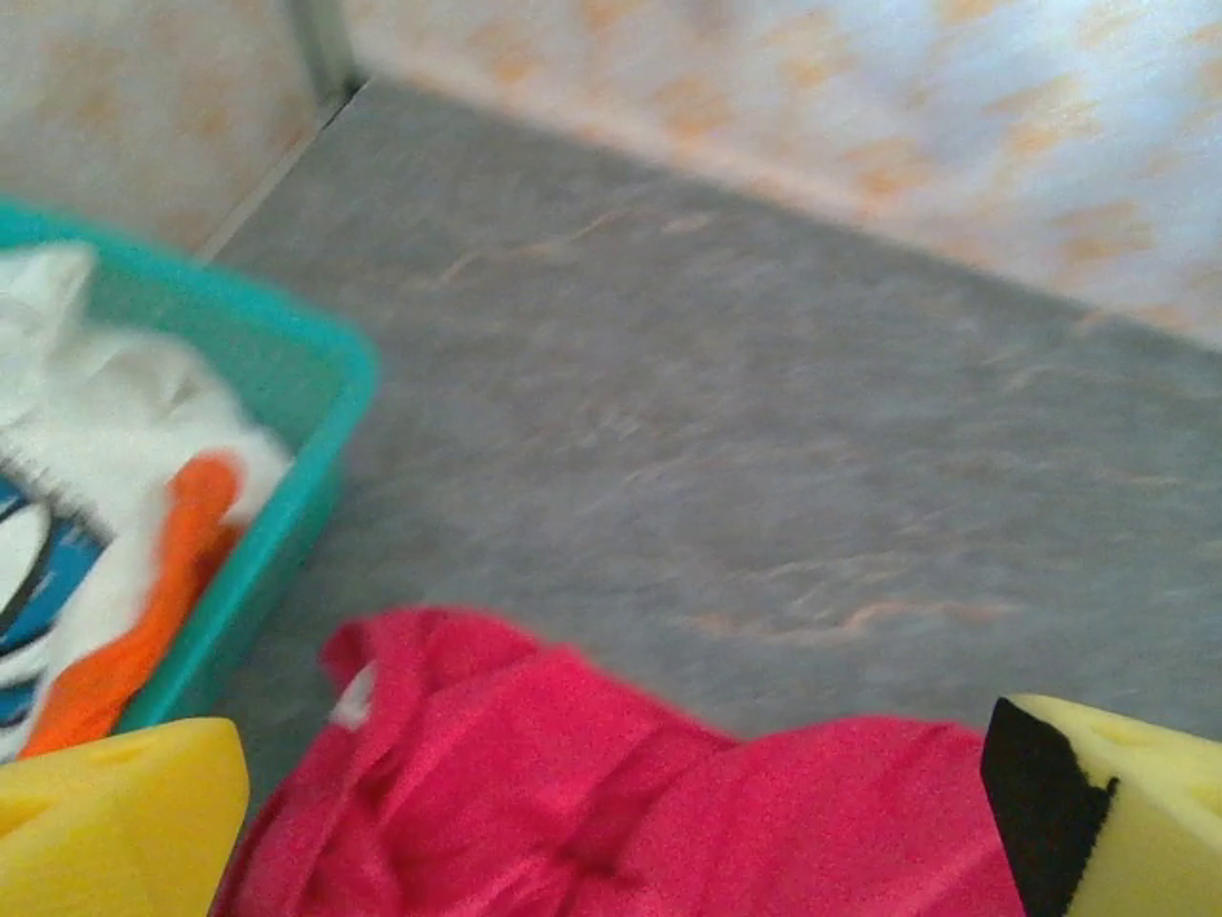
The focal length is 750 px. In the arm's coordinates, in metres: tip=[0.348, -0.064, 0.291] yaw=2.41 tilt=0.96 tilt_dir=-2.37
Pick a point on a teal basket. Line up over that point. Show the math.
Teal basket: at (302, 371)
Spot straight below the gripper: (559, 834)
Offset right in the picture ~ -0.128 m
Offset up in the picture ~ 0.192 m
Picture right, in the arm's axes = (cos(yaw), sin(yaw)) = (cos(2.41), sin(2.41)) = (-0.744, 0.668)
Picture up, in the arm's axes = (-sin(yaw), cos(yaw)) = (-0.668, -0.744)
Move = offset right * picture right + offset up * picture up = -0.128 * (-0.744, 0.668) + 0.192 * (-0.668, -0.744) = (-0.033, -0.228) m
Target = tip + move = (0.348, -0.064) + (-0.033, -0.228) = (0.315, -0.292) m
Distance to move = sqrt((-0.033)**2 + (-0.228)**2) = 0.230 m
Already lined up (within 0.02 m)? 0.230 >= 0.02, so no
